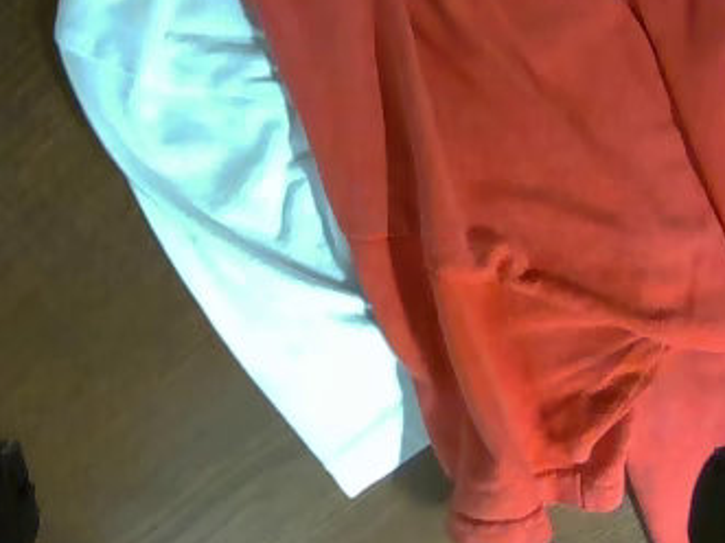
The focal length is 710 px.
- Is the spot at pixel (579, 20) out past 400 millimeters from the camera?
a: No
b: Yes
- a
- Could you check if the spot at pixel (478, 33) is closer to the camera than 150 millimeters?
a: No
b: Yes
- a
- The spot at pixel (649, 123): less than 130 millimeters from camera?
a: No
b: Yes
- a
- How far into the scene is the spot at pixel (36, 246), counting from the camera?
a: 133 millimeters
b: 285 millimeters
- b
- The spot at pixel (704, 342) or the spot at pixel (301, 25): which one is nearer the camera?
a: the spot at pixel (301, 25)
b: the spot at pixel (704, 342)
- a
